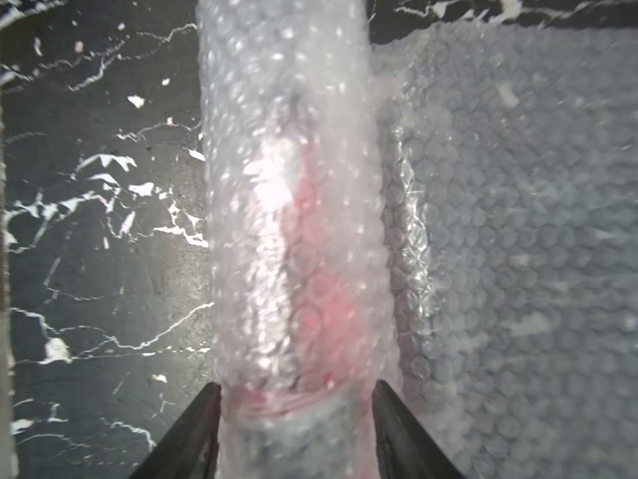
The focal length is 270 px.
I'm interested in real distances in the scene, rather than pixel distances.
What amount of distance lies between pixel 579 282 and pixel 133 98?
26.1 centimetres

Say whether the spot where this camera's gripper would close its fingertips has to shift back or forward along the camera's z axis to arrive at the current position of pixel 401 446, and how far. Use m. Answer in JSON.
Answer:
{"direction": "back", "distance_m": 0.022}

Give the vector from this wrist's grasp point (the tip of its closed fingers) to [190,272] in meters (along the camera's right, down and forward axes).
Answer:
(-0.065, -0.034, 0.050)

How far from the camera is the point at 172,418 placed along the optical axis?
14.0cm

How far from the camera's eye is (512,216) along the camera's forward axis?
0.149 metres

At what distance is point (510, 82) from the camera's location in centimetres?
15.3

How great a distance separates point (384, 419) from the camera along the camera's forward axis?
0.084 m

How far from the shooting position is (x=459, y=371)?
14.4cm

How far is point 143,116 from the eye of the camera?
149mm

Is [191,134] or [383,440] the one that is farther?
[191,134]

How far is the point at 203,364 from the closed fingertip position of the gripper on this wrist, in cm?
7.5

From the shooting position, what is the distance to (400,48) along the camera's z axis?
6.03 inches

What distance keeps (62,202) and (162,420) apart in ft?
0.427

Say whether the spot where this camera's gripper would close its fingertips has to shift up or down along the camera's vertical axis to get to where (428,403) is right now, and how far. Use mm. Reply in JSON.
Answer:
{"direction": "down", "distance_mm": 28}

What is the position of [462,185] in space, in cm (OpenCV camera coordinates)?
(7.6, -2.7, 14.9)

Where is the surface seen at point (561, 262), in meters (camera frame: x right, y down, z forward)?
(0.124, 0.011, 0.148)

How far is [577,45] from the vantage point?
155 millimetres

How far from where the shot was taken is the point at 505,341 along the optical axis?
14.6cm

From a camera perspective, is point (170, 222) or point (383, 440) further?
point (170, 222)

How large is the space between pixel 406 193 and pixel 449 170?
26 mm

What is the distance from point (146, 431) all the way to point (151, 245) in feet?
0.315

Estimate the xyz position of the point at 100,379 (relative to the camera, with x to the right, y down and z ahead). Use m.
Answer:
(-0.124, 0.074, 0.140)

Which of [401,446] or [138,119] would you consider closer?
[401,446]

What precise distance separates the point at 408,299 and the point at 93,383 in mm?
180

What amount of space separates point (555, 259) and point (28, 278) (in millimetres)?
292
